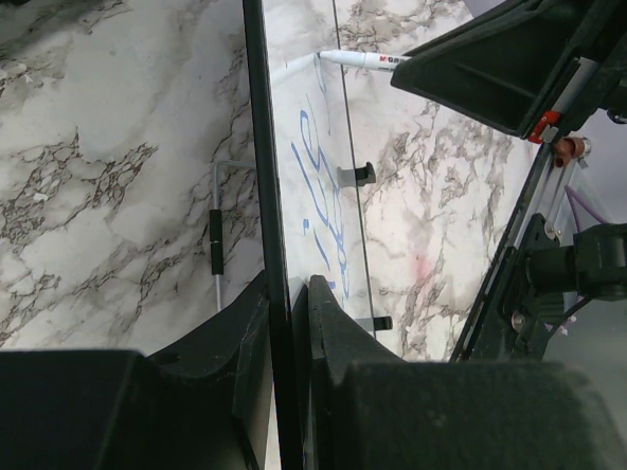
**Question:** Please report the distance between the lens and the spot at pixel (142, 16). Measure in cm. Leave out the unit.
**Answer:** 34.1

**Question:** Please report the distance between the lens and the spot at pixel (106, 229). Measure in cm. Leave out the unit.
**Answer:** 29.7

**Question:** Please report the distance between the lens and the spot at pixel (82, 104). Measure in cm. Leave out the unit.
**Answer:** 30.2

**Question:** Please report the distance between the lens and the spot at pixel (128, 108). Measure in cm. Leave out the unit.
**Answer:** 32.1

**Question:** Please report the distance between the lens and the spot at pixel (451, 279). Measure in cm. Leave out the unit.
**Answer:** 50.7

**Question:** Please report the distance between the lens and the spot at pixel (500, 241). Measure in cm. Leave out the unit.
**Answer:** 58.1

